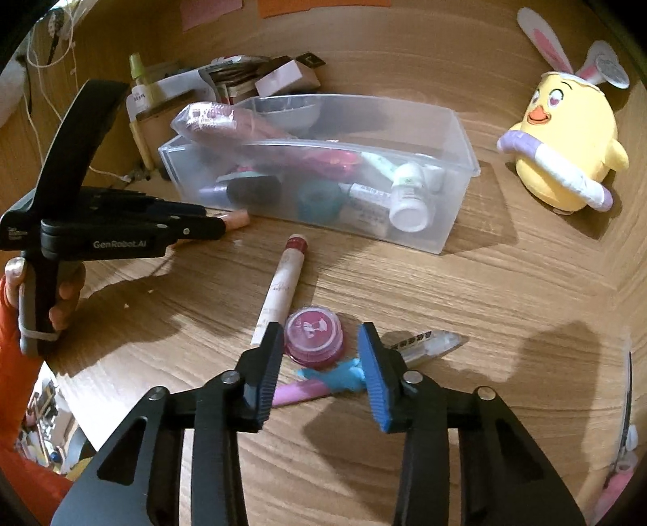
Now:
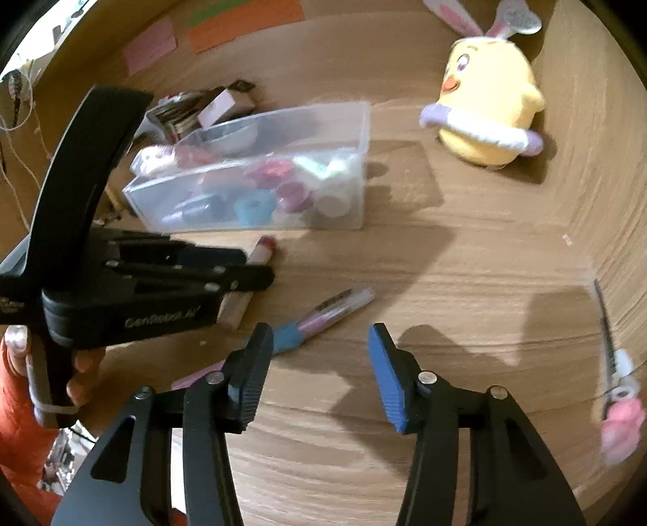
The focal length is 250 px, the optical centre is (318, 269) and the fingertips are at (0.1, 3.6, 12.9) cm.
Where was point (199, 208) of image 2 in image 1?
[249, 186]
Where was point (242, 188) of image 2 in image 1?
[302, 174]
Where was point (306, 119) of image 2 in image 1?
[377, 112]
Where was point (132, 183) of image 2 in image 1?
[172, 142]
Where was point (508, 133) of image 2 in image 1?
[589, 184]
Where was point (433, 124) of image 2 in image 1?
[515, 151]
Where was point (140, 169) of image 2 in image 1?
[185, 127]
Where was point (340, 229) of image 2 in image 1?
[415, 249]
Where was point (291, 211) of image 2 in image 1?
[361, 214]
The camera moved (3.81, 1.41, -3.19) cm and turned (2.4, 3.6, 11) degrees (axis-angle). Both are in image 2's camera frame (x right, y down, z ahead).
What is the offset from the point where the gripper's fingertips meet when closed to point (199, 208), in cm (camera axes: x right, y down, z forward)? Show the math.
In image 1: (249, 186)
Lens distortion: too large to triangulate
Depth ~ 21.9 cm
Right of the camera ~ -11.7 cm
Down from the camera ~ -5.9 cm
Offset = (right, down, depth) - fingertips = (-11.7, -5.9, 21.9) - (0.1, 3.6, 12.9) = (-11.8, -9.5, 9.0) cm
Between the fingers? no
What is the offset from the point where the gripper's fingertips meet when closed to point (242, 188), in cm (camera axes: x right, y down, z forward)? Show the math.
In image 1: (302, 174)
Lens distortion: too large to triangulate
Depth ~ 19.2 cm
Right of the camera ~ -6.3 cm
Down from the camera ~ -6.7 cm
Offset = (right, down, depth) - fingertips = (-6.3, -6.7, 19.2) - (0.1, 3.6, 12.9) = (-6.4, -10.3, 6.3) cm
Between the fingers? no
